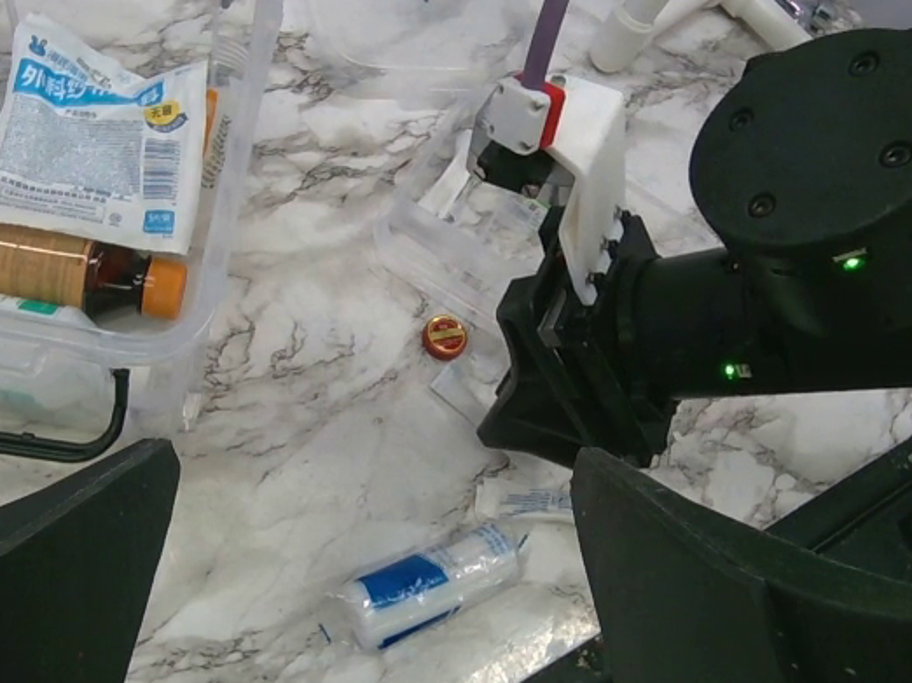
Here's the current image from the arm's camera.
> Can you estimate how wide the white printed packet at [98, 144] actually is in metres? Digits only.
0.087
